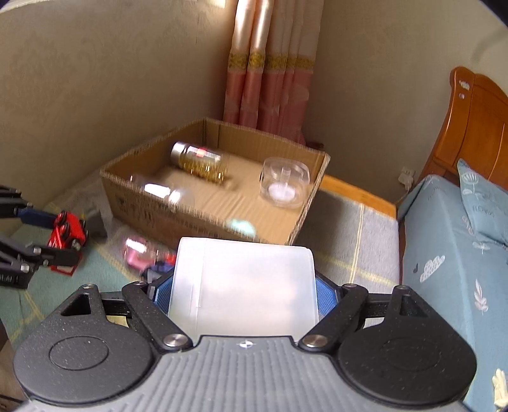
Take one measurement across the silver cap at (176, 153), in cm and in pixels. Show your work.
Physical size ~ 3.8 cm
Opposite edges: (171, 163), (182, 142)
Apparent size = sqrt((182 - 171)**2 + (163 - 142)**2) = 24 px
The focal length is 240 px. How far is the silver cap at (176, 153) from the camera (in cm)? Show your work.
Distance = focal length * physical size / apparent size = 240 * 3.8 / 24 = 38.0 cm
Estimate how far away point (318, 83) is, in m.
1.072
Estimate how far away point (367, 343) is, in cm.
5.0
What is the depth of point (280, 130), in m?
0.946
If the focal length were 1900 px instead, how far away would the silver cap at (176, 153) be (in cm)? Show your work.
Distance = focal length * physical size / apparent size = 1900 * 3.8 / 24 = 300.8 cm
